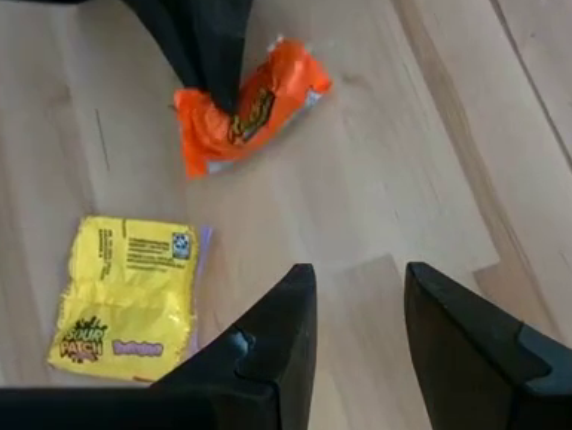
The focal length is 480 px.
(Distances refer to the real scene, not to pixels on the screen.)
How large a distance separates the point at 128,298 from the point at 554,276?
19.5 centimetres

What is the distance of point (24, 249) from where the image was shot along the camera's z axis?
0.265m

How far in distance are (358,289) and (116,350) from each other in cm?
11.5

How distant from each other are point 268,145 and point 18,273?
0.147m

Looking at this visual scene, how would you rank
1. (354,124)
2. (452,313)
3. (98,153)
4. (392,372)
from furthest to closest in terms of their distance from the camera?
(98,153)
(354,124)
(392,372)
(452,313)

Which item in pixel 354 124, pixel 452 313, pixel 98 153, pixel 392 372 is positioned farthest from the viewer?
pixel 98 153

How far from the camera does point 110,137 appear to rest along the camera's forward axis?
26.3 cm

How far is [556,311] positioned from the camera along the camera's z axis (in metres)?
0.198

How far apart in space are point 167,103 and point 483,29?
164mm

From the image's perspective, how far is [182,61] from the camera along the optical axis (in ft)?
0.710

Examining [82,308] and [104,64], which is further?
[104,64]

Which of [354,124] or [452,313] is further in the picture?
[354,124]

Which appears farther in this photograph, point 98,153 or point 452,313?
point 98,153

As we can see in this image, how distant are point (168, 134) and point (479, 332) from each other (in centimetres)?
21.3

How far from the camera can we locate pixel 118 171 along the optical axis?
25.9cm

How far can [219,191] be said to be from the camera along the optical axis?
0.801 feet

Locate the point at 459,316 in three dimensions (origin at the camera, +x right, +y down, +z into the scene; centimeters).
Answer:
(2.8, 1.6, 7.7)

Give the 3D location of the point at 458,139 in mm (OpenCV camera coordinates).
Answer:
(80, -35, 219)

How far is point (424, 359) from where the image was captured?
0.092 metres

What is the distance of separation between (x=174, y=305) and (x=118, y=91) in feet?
0.396

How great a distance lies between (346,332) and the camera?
0.218m

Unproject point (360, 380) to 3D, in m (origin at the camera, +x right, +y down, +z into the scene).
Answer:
(0.033, 0.073, 0.214)

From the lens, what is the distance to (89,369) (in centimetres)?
23.7
